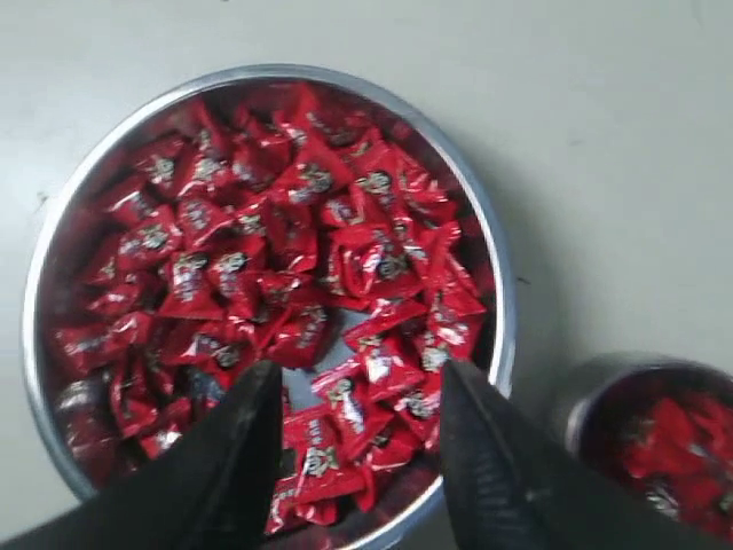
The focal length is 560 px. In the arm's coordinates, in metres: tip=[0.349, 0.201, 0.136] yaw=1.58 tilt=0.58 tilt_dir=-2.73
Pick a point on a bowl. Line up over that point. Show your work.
Bowl: at (70, 232)
Spot straight below the gripper: (431, 376)
Error right in the image ≈ -0.182 m
Error up in the image ≈ 0.069 m
Image right, in the arm's axes = (cos(yaw), sin(yaw)) = (cos(1.58), sin(1.58)) = (-0.009, 1.000)
Image up, in the arm's axes = (-sin(yaw), cos(yaw)) = (-1.000, -0.009)
Move = error right × image right + error up × image up = -0.182 × (-0.009, 1.000) + 0.069 × (-1.000, -0.009) = (-0.067, -0.183) m
New position = tip + move = (0.349, 0.201) + (-0.067, -0.183) = (0.282, 0.018) m
Distance to move = √((-0.067)² + (-0.183)²) = 0.195 m
Lined up before moving (within 0.02 m)? 0.195 ≥ 0.02, so no
